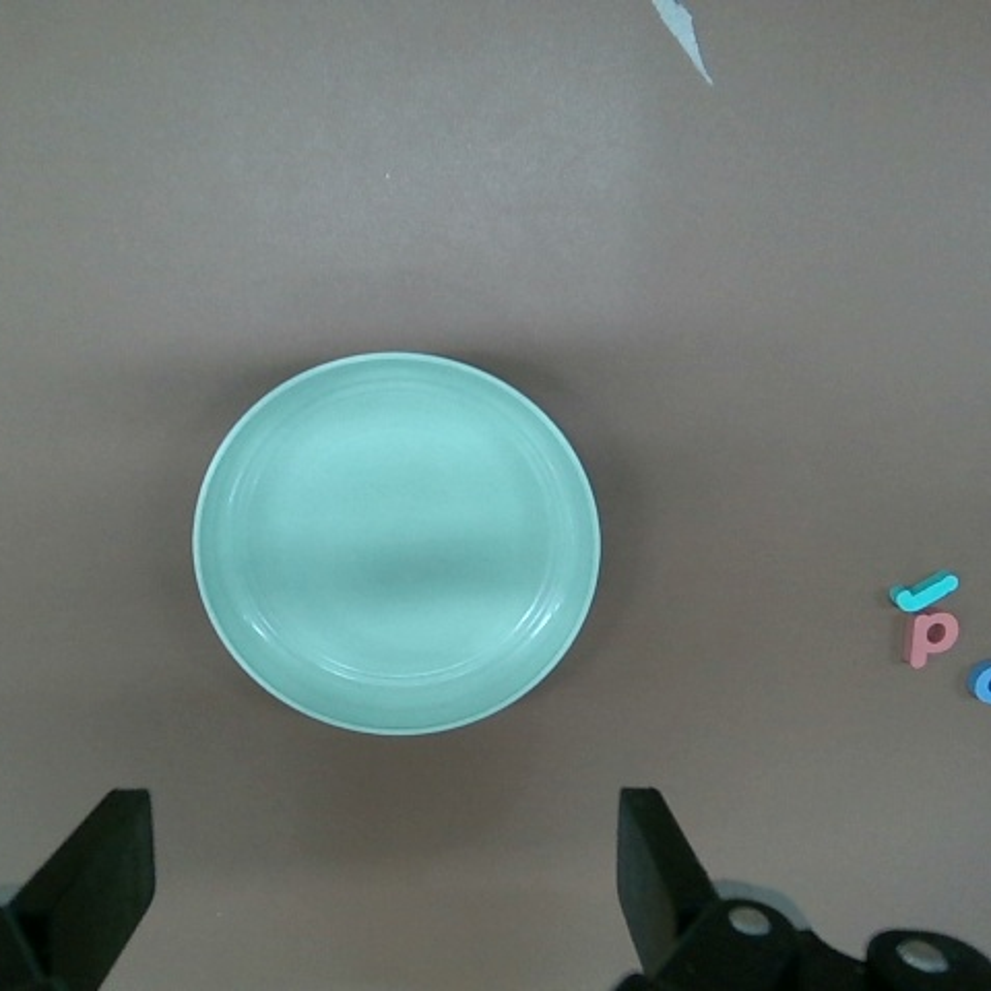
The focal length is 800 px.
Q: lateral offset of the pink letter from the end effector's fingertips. 282 millimetres right
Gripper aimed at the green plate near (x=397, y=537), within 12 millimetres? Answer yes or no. no
